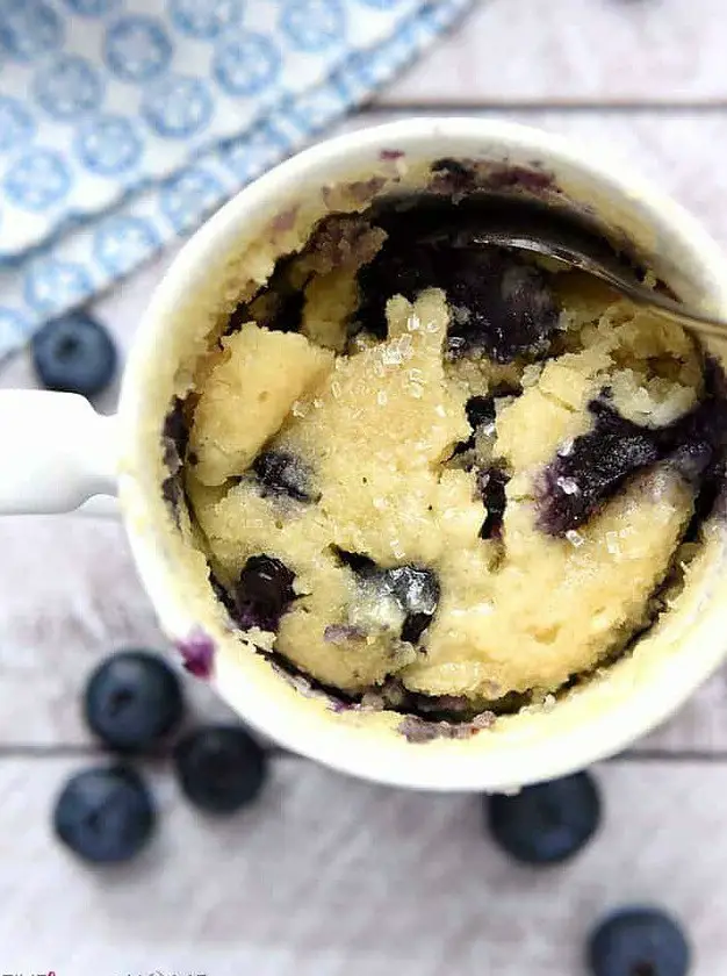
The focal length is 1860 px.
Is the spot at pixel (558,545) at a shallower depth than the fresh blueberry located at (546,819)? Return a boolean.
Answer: True
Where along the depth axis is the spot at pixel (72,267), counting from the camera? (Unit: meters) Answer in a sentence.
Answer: By my estimate, the spot at pixel (72,267) is 0.277 metres from the camera.
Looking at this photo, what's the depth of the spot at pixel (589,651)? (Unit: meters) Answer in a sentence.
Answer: The spot at pixel (589,651) lies at roughly 0.214 metres from the camera.
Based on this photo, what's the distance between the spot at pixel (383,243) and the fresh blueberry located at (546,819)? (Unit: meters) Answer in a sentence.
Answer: The fresh blueberry located at (546,819) lies at a distance from the spot at pixel (383,243) of about 0.092 metres.
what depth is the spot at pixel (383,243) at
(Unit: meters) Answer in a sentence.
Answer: Looking through the camera, the spot at pixel (383,243) is about 0.219 metres away.
